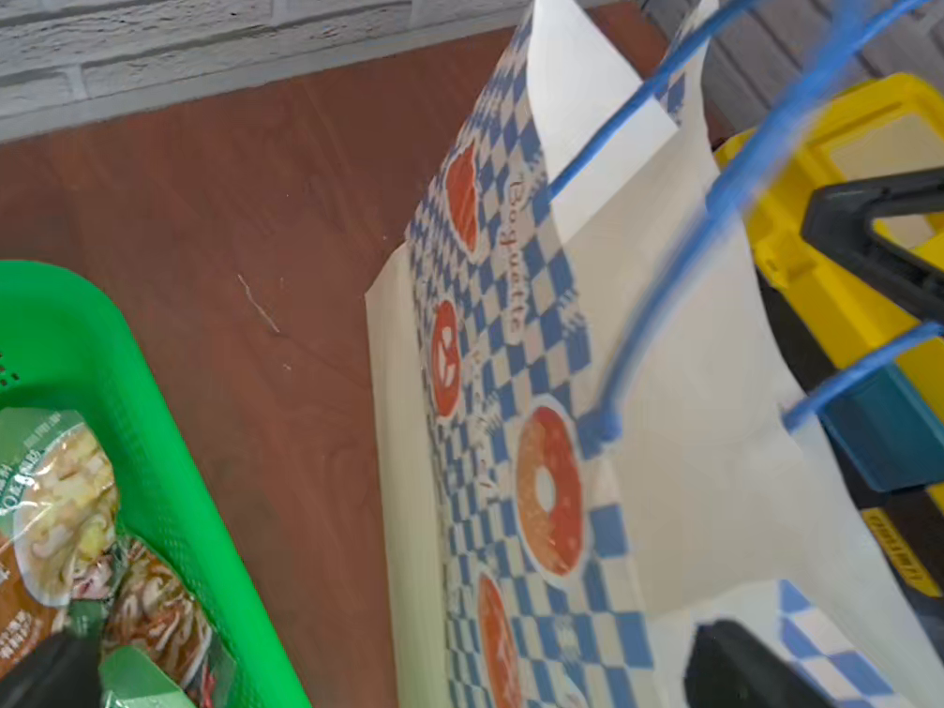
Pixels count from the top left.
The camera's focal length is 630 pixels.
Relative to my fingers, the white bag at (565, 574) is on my right.
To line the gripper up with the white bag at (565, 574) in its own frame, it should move 50 mm to the right and 73 mm down.
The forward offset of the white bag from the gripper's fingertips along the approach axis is 72 mm.
